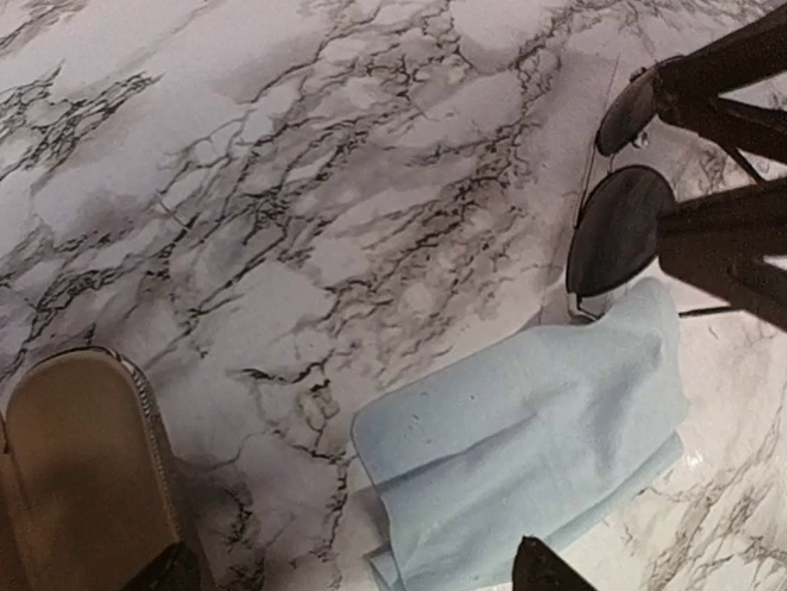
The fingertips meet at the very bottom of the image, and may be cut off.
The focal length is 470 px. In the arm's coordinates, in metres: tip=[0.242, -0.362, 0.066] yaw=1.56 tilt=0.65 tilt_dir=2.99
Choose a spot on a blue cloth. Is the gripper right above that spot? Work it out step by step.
Blue cloth: pixel (533, 435)
Spot straight below the gripper: (336, 518)
Gap right in the image ≈ 0.072 m
Gap up in the image ≈ 0.025 m
Image right, in the arm's axes = (cos(yaw), sin(yaw)) = (cos(1.56), sin(1.56)) = (0.011, 1.000)
Image up, in the arm's axes = (-sin(yaw), cos(yaw)) = (-1.000, 0.011)
Move = gap right × image right + gap up × image up = 0.072 × (0.011, 1.000) + 0.025 × (-1.000, 0.011) = (-0.024, 0.072) m
Target = tip + move = (0.242, -0.362) + (-0.024, 0.072) = (0.218, -0.290) m
Distance to move = √((-0.024)² + 0.072²) = 0.076 m
Lined up (within 0.02 m)? 0.076 ≥ 0.02, so no
